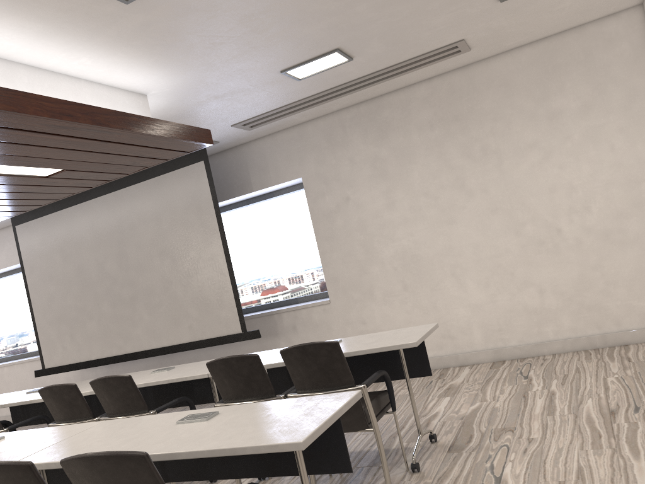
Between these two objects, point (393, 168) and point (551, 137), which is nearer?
point (551, 137)

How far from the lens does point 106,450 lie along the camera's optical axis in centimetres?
237

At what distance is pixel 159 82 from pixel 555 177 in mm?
3630

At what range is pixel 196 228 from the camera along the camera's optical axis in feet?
20.4

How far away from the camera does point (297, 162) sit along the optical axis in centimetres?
636

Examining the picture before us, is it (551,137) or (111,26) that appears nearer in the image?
(111,26)

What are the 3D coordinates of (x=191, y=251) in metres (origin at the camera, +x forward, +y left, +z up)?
(6.26, 1.47, -0.10)

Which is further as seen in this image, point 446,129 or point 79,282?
point 79,282

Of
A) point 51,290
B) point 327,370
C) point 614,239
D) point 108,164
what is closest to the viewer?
point 327,370

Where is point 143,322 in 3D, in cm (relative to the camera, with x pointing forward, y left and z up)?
(661, 212, -95)

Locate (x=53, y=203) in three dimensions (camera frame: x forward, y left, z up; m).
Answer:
(7.09, 3.41, 0.49)

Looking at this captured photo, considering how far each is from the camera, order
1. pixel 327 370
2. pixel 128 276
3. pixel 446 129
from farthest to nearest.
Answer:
pixel 128 276 → pixel 446 129 → pixel 327 370

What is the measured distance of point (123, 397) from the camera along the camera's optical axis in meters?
3.72

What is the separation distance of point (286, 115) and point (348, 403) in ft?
13.3

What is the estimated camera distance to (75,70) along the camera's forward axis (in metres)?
3.64

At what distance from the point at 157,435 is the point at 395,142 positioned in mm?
4199

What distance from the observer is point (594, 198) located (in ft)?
16.9

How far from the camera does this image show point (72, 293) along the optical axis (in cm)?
705

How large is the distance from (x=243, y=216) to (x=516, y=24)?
155 inches

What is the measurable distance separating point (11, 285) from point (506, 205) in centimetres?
783

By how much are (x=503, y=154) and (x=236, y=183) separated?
3.07 metres

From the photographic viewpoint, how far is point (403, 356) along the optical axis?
11.7 ft

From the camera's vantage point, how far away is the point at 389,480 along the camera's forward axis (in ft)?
10.1
